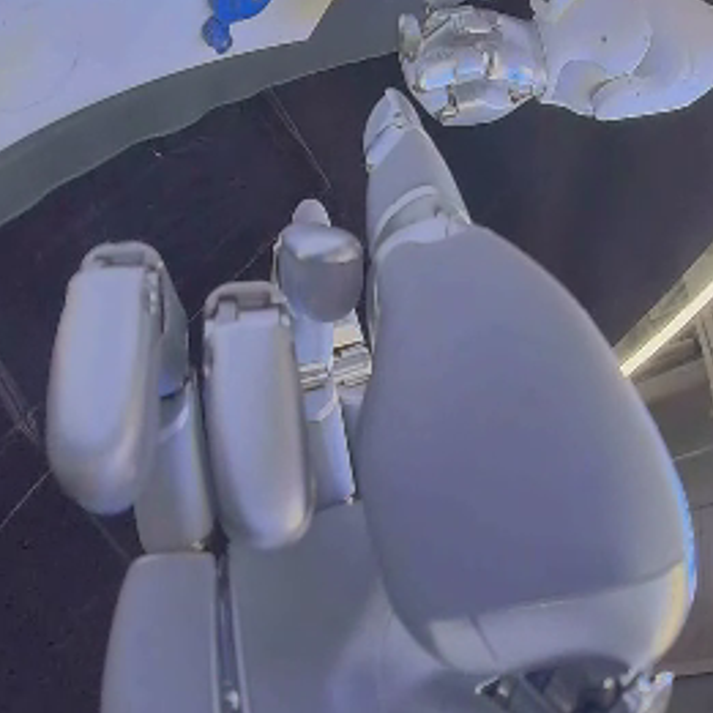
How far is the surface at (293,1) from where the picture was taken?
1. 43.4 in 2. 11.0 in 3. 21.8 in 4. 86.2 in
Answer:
2. 11.0 in
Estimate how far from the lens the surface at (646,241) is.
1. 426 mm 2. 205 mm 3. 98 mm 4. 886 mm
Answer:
4. 886 mm
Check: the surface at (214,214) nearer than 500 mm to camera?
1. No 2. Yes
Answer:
1. No
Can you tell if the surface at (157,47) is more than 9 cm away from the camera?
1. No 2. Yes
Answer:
2. Yes
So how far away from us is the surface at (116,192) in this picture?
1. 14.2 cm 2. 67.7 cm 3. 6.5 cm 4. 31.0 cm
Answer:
2. 67.7 cm
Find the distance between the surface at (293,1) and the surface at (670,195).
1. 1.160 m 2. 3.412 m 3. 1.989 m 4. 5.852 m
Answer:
1. 1.160 m
